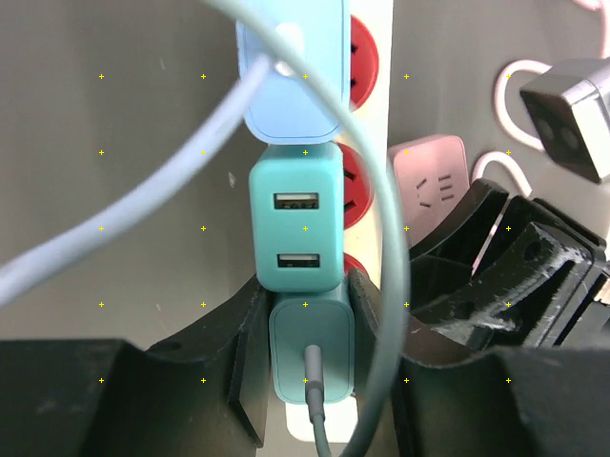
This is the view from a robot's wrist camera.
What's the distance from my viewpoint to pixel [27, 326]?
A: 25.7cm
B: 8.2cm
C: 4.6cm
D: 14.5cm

D

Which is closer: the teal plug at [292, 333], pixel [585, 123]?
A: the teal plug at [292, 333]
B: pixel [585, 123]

A

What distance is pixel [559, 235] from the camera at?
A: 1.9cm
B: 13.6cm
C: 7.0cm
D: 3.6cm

B

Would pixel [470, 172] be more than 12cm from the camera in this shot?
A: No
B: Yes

B

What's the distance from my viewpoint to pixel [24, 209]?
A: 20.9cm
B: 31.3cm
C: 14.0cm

C

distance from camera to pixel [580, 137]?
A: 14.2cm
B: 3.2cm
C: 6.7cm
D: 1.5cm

A

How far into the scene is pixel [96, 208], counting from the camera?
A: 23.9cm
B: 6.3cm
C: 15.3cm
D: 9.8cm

C

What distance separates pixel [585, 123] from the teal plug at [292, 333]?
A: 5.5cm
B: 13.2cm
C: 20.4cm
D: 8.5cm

B

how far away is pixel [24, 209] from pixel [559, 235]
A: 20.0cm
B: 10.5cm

A

